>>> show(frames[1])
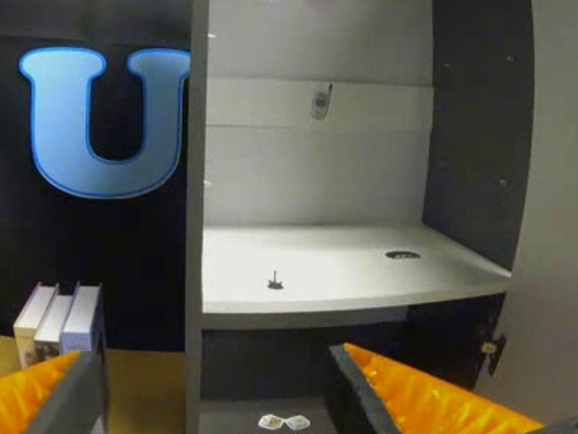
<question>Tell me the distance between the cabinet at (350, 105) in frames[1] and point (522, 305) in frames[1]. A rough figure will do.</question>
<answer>40 centimetres</answer>
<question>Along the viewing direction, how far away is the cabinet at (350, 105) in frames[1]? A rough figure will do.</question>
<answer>70 centimetres</answer>
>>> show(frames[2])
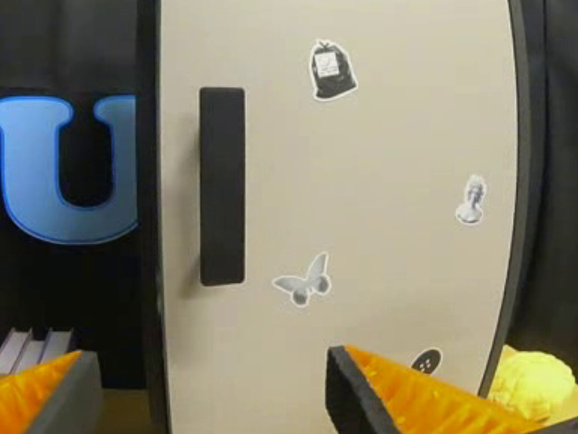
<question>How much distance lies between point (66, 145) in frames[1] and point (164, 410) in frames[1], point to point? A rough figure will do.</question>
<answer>55 centimetres</answer>
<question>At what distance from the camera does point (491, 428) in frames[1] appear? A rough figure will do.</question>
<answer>11 centimetres</answer>
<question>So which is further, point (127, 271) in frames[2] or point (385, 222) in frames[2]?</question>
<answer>point (127, 271) in frames[2]</answer>
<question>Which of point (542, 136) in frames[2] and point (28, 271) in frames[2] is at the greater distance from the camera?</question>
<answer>point (542, 136) in frames[2]</answer>
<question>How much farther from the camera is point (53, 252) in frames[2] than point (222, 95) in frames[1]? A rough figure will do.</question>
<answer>15 centimetres</answer>
